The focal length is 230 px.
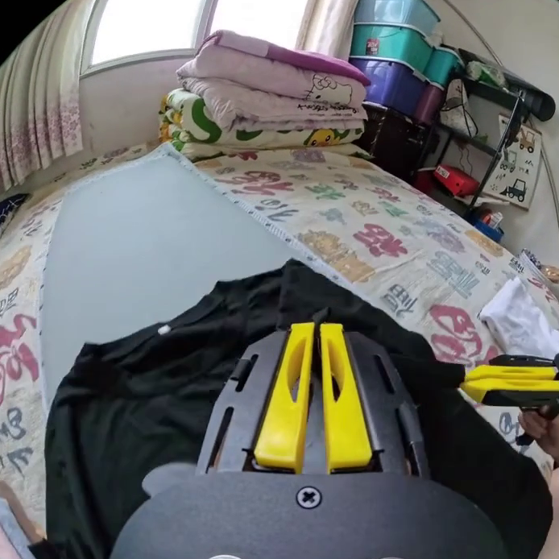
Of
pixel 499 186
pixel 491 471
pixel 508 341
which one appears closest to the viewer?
pixel 491 471

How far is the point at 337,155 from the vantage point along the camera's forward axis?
1.21m

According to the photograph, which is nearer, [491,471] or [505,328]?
[491,471]

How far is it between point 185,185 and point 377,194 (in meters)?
0.74

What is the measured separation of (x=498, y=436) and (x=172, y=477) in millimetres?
521

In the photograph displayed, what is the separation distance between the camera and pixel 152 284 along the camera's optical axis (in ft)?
1.30

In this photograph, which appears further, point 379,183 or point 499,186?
point 499,186

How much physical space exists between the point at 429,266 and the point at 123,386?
73.8 cm

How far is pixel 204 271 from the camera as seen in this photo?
1.407 feet

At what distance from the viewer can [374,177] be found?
3.568 ft

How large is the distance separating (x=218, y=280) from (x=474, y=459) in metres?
0.53

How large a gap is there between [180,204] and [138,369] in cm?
49.1

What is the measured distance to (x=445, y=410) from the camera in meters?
0.25

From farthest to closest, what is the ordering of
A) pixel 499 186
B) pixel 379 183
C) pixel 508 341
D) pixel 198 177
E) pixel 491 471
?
pixel 499 186 > pixel 379 183 > pixel 198 177 > pixel 508 341 > pixel 491 471

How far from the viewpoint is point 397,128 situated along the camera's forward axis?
4.750 ft

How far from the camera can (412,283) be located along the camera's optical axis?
1.616 ft

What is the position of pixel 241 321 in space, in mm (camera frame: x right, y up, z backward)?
(-58, -61, -333)

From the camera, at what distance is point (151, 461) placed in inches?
7.50

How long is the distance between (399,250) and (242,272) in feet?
1.48

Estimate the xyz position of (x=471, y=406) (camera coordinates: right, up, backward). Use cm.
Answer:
(32.9, -20.8, -25.3)

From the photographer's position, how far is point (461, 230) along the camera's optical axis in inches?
32.50

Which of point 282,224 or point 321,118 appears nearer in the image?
point 282,224

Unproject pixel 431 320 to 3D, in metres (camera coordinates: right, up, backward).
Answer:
(0.327, -0.078, -0.411)
